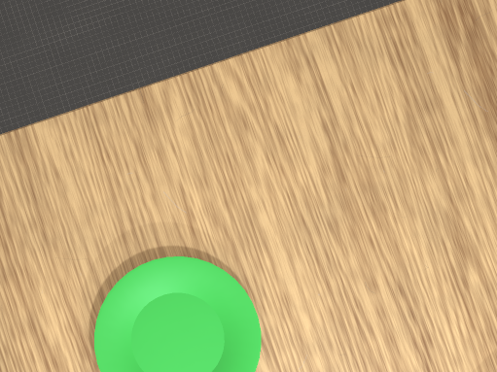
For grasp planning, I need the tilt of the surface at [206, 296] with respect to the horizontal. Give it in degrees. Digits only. 24
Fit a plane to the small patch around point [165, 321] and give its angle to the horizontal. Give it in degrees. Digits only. 0
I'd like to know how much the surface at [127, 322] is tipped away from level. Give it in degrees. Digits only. 25
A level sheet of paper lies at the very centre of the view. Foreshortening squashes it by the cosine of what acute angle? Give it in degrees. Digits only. 9
